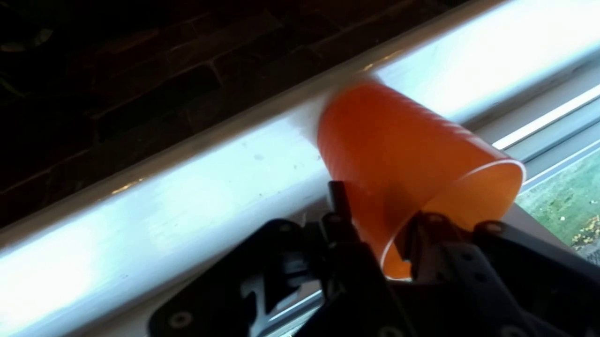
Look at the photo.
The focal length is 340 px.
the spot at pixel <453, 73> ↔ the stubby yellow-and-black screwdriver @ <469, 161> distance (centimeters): Not in the image.
measured distance the spot at pixel <75, 317> to the spot at pixel <442, 93> (centimeters): 30.8
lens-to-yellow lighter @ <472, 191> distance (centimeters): Not found.
the cup @ <398, 136> distance from viewpoint (centimeters): 15.9
